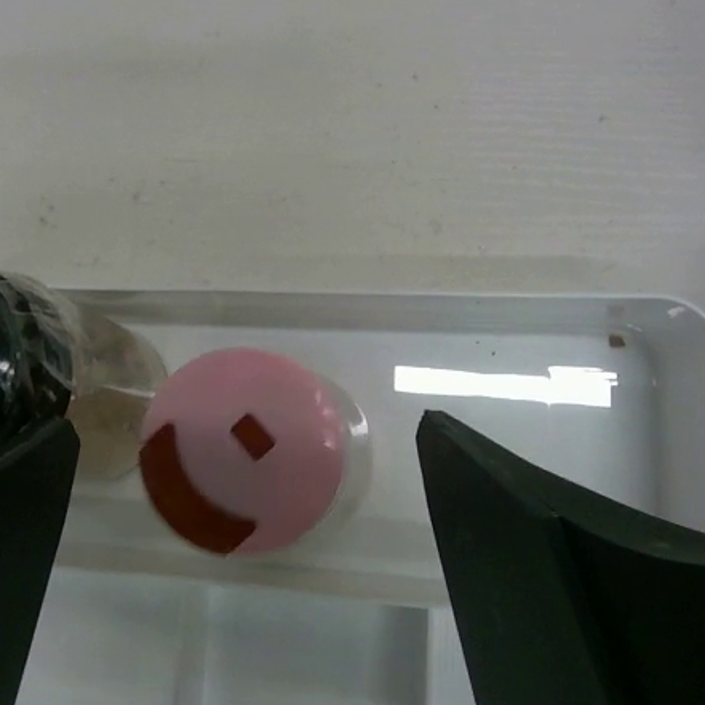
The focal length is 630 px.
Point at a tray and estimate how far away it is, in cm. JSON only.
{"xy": [603, 389], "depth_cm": 22.7}
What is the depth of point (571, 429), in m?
0.23
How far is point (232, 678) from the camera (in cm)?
23.0
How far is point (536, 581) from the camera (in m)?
0.08
